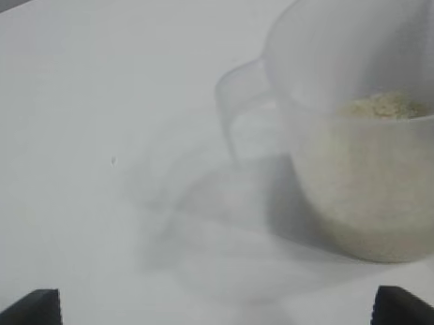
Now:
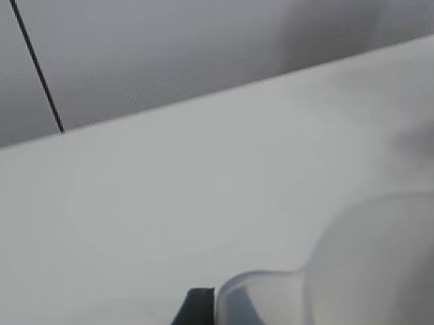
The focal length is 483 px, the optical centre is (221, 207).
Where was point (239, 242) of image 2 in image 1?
[234, 44]
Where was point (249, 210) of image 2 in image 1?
[244, 16]
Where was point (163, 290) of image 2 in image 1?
[166, 92]
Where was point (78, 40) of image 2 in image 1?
out of view
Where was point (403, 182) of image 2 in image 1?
out of view
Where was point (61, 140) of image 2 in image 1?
out of view
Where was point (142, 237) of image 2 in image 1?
[146, 54]
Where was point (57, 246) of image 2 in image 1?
[74, 72]
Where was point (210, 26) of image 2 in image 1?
out of view
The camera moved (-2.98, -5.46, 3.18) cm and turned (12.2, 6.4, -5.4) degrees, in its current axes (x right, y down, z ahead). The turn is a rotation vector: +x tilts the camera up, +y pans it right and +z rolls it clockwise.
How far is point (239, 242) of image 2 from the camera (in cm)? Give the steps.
Match in image 1: (234, 44)
Lens distortion: small
Without the rotation = (234, 44) rotated by (-12.2, -6.4, 5.4) degrees = (190, 152)
Parallax in y = 152 - 242 = -90 px
Pixels from centre = 152 - 207 = -55 px
Depth = (focal length * move down - pixels from centre * move ahead) / parallax = (483 * (-5.46) - (-55) * 3.18) / (-90) = (-2637.18 - (-174.9)) / (-90) = -2462.28 / (-90) = 27.4 cm
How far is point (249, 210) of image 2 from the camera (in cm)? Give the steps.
Match in image 1: (244, 16)
Lens distortion: small
Without the rotation = (244, 16) rotated by (-12.2, -6.4, 5.4) degrees = (202, 128)
Parallax in y = 128 - 210 = -82 px
Pixels from centre = 128 - 207 = -79 px
Depth = (focal length * move down - pixels from centre * move ahead) / parallax = (483 * (-5.46) - (-79) * 3.18) / (-82) = (-2637.18 - (-251.22)) / (-82) = -2385.96 / (-82) = 29.1 cm
